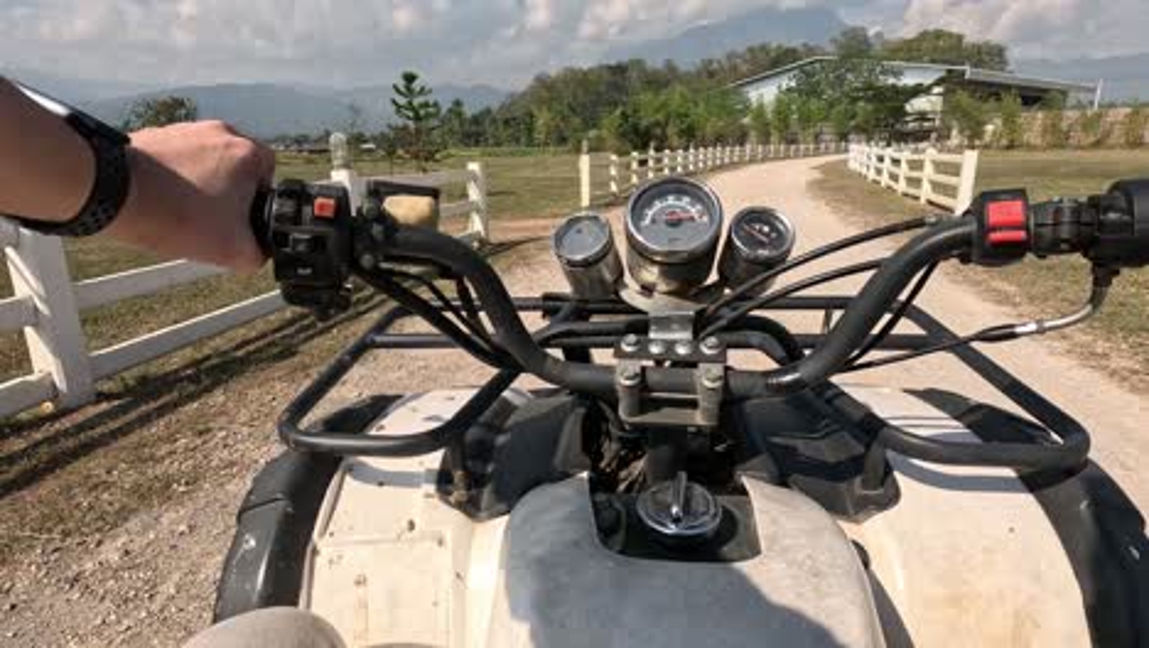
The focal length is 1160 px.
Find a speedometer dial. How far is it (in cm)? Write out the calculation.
Position in the image: (673, 234)
Edge pixels: (661, 290), (683, 180)
Size in the image = sqrt((683 - 661)**2 + (290 - 180)**2) = 112 px
Actual size ~ 9.9 cm
Distance from the camera = focal length * actual size / size in the image = 1160 * 9.9 / 112 = 102.5 cm
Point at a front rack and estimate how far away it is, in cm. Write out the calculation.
Position in the image: (610, 339)
Edge pixels: (278, 420), (1066, 413)
Size in the image = sqrt((1066 - 278)**2 + (420 - 413)**2) = 788 px
Actual size ~ 69.8 cm
Distance from the camera = focal length * actual size / size in the image = 1160 * 69.8 / 788 = 102.8 cm
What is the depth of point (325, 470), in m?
1.09
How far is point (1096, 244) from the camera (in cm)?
80.3
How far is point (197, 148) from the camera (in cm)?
73.7
